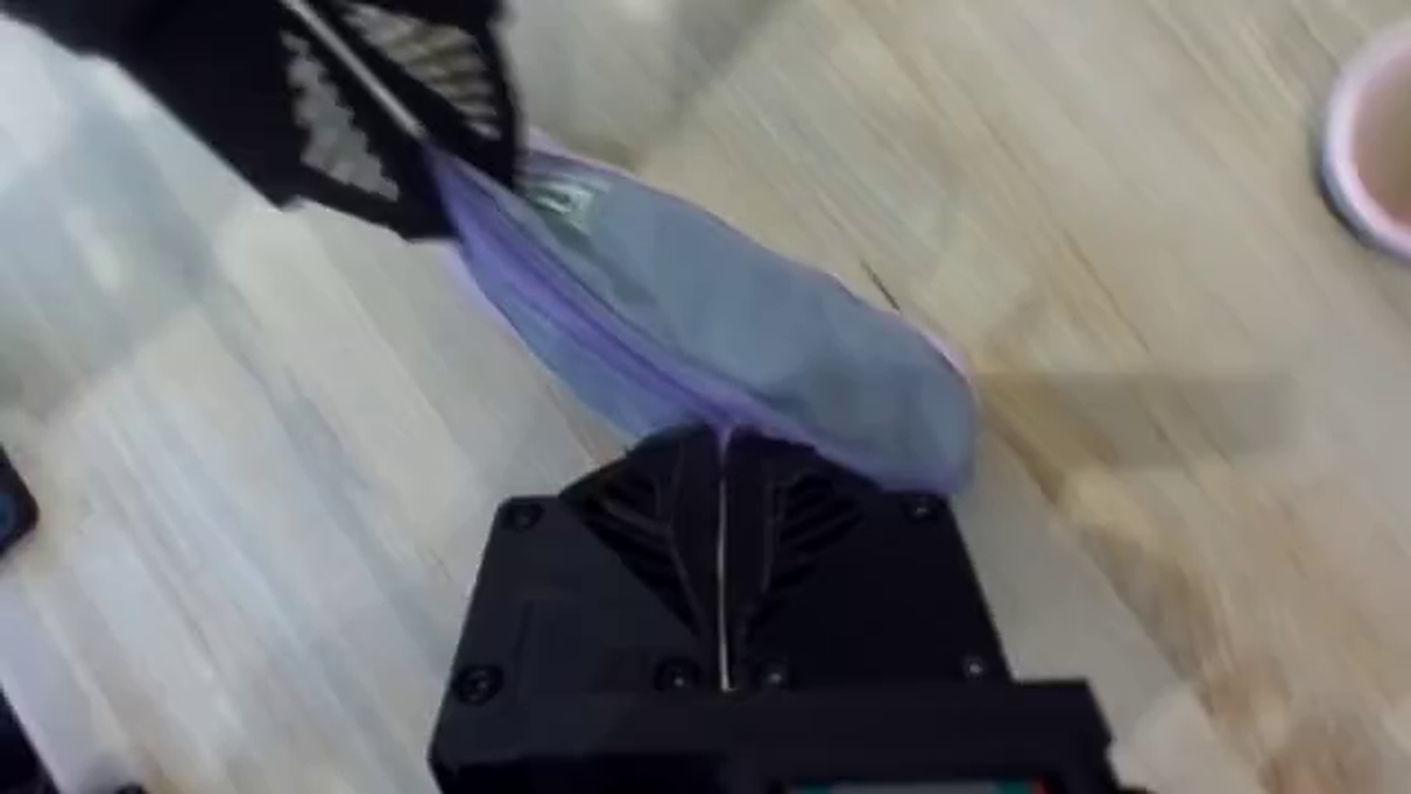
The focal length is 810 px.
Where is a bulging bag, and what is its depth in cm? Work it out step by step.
Pixel: (688, 329)
Edge pixels: (451, 214), (964, 479)
Span in the image = sqrt((964 - 451)^2 + (479 - 214)^2) = 577 px
True span ≈ 17.6 cm
Depth = focal length * true span / span in the image = 810 * 17.6 / 577 = 24.7 cm
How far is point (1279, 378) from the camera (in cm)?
29.0
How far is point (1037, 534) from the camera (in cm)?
30.5
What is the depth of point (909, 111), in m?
0.31
